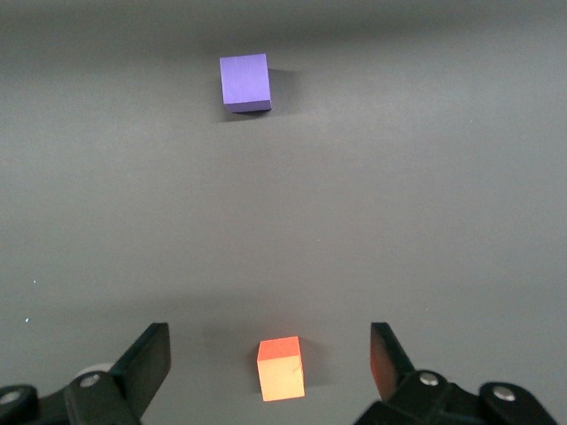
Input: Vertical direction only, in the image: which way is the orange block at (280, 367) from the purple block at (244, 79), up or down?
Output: down
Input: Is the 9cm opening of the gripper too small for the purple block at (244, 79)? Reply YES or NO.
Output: NO
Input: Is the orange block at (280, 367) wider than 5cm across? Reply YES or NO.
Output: YES
